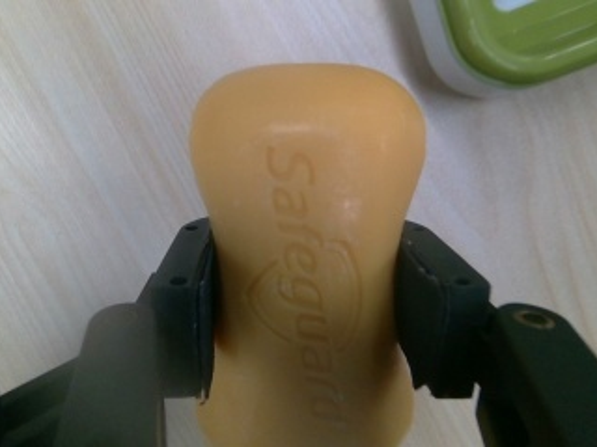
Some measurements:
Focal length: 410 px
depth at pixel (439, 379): 7.6 centimeters
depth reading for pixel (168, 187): 15.8 centimeters
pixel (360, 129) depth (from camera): 7.5 centimeters
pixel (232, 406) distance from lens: 8.9 centimeters
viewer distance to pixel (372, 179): 7.7 centimeters
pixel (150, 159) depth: 15.6 centimeters
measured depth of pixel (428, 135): 15.8 centimeters
